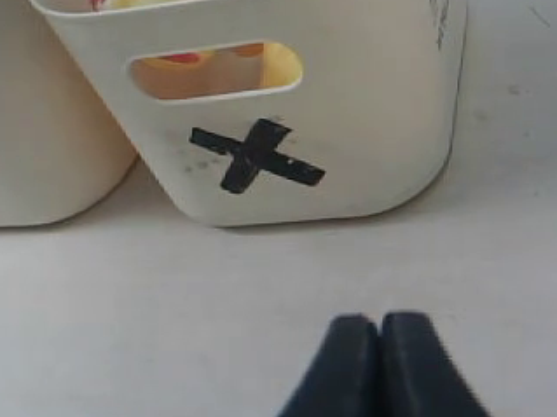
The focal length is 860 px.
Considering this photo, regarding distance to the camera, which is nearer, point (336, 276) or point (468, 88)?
point (336, 276)

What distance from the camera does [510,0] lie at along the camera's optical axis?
52.4 centimetres

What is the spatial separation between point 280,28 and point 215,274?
5.76 inches

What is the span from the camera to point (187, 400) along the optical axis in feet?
1.264

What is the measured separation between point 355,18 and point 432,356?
25.6cm

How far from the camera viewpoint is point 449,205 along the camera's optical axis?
0.414 metres

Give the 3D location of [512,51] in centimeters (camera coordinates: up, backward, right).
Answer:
(9.2, -48.7, 13.6)

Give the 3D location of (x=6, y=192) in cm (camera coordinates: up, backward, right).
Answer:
(0.9, -48.1, -14.3)

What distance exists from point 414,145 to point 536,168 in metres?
0.065

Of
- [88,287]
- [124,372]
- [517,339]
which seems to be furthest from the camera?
[88,287]

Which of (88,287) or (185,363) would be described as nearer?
(185,363)

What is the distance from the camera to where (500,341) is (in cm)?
34.9

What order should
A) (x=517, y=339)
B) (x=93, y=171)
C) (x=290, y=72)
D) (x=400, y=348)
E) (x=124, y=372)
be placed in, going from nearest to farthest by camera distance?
(x=400, y=348), (x=517, y=339), (x=290, y=72), (x=124, y=372), (x=93, y=171)

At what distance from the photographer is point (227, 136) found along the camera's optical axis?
39.6 cm

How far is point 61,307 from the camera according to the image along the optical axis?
17.96 inches

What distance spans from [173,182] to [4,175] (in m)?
0.097

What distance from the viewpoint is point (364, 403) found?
0.303 ft

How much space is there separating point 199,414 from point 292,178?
11.2cm

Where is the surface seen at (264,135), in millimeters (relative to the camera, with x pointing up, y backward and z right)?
(33, -389, -6)

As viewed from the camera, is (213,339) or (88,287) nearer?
(213,339)

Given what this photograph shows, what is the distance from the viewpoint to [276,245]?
17.18 inches

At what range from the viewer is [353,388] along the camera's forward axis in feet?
0.312
